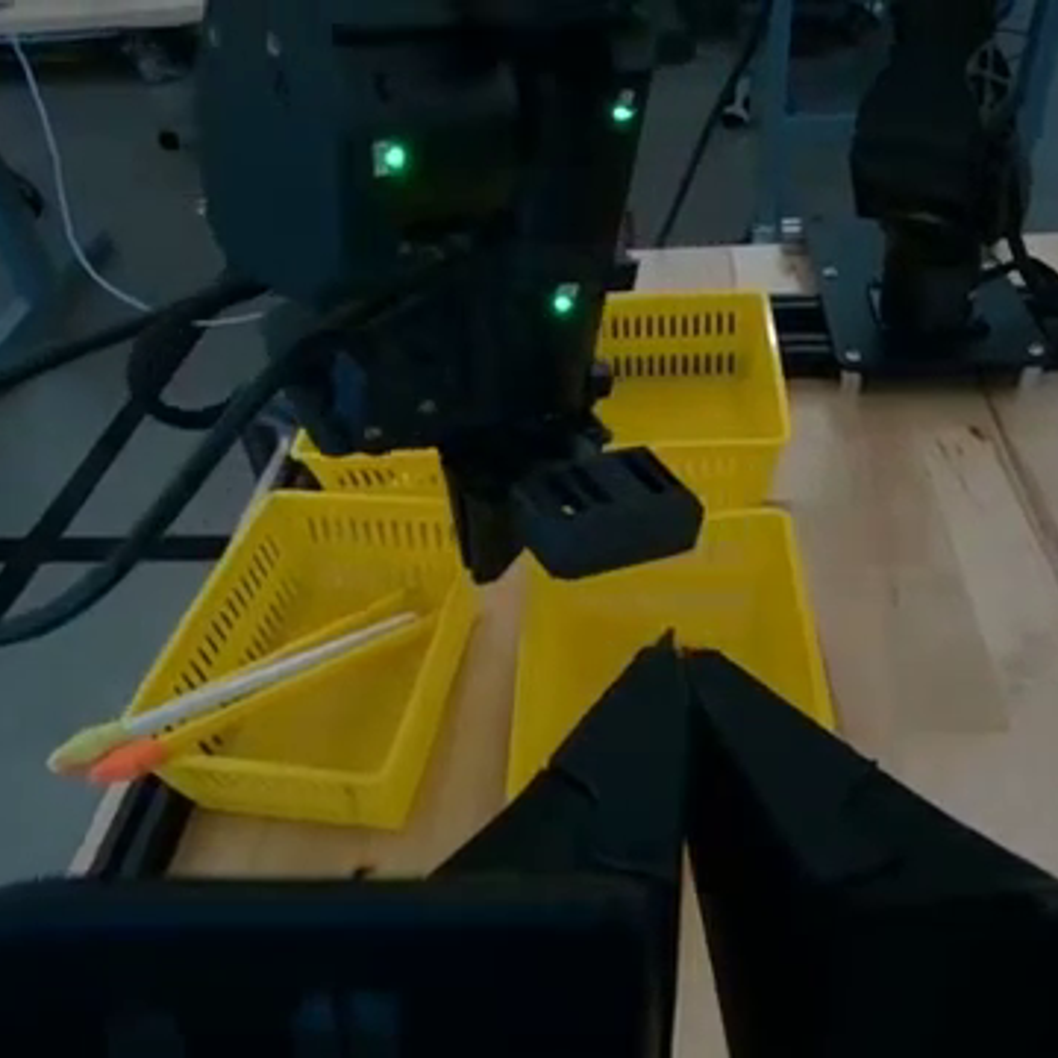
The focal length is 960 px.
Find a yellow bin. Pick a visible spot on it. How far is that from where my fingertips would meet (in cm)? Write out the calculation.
Where the fingertips would meet: at (696, 704), depth ≈ 11.0 cm
Yellow bin: at (351, 777), depth ≈ 34.0 cm
Ahead = object depth − fingertip depth = 34.0 − 11.0 = 23.0 cm
Right of the fingertips ≈ -10.2 cm
Down from the fingertips ≈ 6.7 cm
Distance = √(ahead² + right² + down²) = √(23.0² + (-10.2)² + 6.7²) = 26.0 cm
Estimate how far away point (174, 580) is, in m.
1.71
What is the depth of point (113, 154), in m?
3.29
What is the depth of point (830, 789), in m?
0.07
